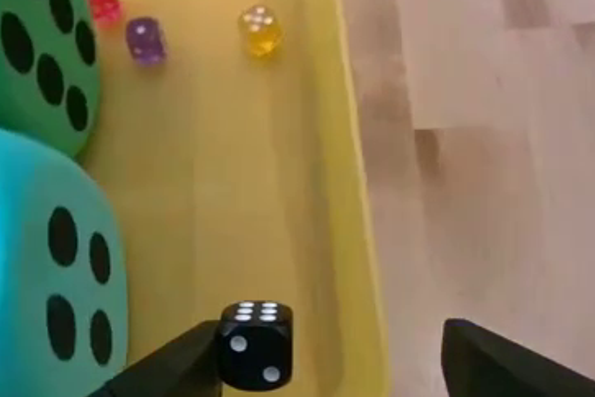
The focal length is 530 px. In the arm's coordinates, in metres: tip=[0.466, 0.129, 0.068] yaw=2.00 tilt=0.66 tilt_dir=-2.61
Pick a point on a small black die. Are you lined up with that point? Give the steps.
Small black die: pixel (256, 345)
Where the gripper would land if lowered vertically: (336, 368)
Offset right in the image ~ -0.015 m
Offset up in the image ~ -0.003 m
Image right, in the arm's axes = (cos(yaw), sin(yaw)) = (cos(2.00), sin(2.00)) = (-0.416, 0.909)
Image up, in the arm's axes = (-sin(yaw), cos(yaw)) = (-0.909, -0.416)
Move = offset right * image right + offset up * image up = -0.015 * (-0.416, 0.909) + (-0.003) * (-0.909, -0.416) = (0.009, -0.012) m
New position = tip + move = (0.466, 0.129) + (0.009, -0.012) = (0.475, 0.117) m
Length of the move = sqrt(0.009**2 + (-0.012)**2) = 0.015 m
Lined up (within 0.02 m)? 0.015 < 0.02, so yes
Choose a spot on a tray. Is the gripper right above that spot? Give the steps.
Tray: pixel (223, 159)
Where the gripper would land if lowered vertically: (336, 368)
Offset right in the image ~ -0.041 m
Offset up in the image ~ 0.080 m
Image right, in the arm's axes = (cos(yaw), sin(yaw)) = (cos(2.00), sin(2.00)) = (-0.416, 0.909)
Image up, in the arm's axes = (-sin(yaw), cos(yaw)) = (-0.909, -0.416)
Move = offset right * image right + offset up * image up = -0.041 * (-0.416, 0.909) + 0.080 * (-0.909, -0.416) = (-0.056, -0.071) m
New position = tip + move = (0.466, 0.129) + (-0.056, -0.071) = (0.410, 0.058) m
Length of the move = sqrt((-0.056)**2 + (-0.071)**2) = 0.090 m
Lined up (within 0.02 m)? 0.090 >= 0.02, so no
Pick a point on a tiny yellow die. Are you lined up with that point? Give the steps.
Tiny yellow die: pixel (259, 25)
Where the gripper would land if lowered vertically: (336, 368)
Offset right in the image ~ -0.027 m
Offset up in the image ~ 0.136 m
Image right, in the arm's axes = (cos(yaw), sin(yaw)) = (cos(2.00), sin(2.00)) = (-0.416, 0.909)
Image up, in the arm's axes = (-sin(yaw), cos(yaw)) = (-0.909, -0.416)
Move = offset right * image right + offset up * image up = -0.027 * (-0.416, 0.909) + 0.136 * (-0.909, -0.416) = (-0.112, -0.081) m
New position = tip + move = (0.466, 0.129) + (-0.112, -0.081) = (0.354, 0.048) m
Length of the move = sqrt((-0.112)**2 + (-0.081)**2) = 0.138 m
Lined up (within 0.02 m)? 0.138 >= 0.02, so no
